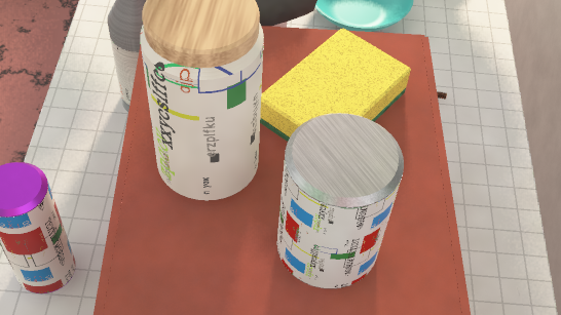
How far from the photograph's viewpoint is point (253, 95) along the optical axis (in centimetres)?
48.9

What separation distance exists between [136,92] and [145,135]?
47 millimetres

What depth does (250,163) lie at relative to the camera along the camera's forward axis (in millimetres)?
544

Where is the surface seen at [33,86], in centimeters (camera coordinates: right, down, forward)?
(-57.8, -16.5, 175.3)

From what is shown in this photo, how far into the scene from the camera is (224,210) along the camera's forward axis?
55.2cm

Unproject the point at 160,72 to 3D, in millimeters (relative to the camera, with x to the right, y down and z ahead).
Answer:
(-73, -52, 456)

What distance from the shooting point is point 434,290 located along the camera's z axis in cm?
51.9

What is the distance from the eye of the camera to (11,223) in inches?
22.63

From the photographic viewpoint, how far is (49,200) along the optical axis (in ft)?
1.94

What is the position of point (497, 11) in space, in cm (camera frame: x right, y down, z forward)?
(28.1, -18.8, 95.0)

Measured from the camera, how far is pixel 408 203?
1.854 feet

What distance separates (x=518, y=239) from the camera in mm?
733

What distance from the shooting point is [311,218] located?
450mm
